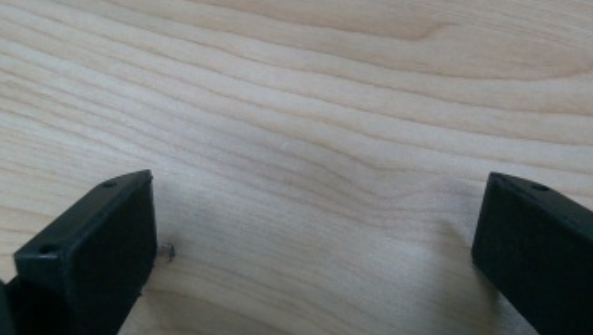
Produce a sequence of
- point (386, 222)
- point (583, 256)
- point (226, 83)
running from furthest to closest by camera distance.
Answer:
1. point (226, 83)
2. point (386, 222)
3. point (583, 256)

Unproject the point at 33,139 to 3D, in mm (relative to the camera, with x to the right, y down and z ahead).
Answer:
(-80, -8, 114)

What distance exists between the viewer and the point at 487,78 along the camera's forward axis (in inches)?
5.15

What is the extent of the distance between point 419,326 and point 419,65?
0.082 meters

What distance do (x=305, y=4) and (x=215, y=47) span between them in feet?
0.125

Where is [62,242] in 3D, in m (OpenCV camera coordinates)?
(-0.036, 0.012, 0.058)

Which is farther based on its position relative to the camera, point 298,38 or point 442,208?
point 298,38

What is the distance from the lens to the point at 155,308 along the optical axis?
0.093 metres

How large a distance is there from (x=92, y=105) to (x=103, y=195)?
0.196 feet

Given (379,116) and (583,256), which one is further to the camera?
(379,116)

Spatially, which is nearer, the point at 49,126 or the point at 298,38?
the point at 49,126

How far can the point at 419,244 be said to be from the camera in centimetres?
10.3

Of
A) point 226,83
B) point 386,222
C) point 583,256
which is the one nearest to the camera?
point 583,256

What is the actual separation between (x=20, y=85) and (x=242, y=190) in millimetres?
84

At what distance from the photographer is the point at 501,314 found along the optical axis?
0.314 feet

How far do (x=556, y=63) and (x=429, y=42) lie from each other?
41 millimetres

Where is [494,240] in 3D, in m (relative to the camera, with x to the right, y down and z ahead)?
(0.042, 0.015, 0.084)

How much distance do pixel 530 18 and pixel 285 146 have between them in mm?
103

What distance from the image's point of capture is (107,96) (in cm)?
12.3

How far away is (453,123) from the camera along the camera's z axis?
0.400 ft

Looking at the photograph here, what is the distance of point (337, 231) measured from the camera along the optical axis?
0.104 m

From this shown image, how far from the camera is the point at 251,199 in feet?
0.353

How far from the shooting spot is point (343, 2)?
146 mm
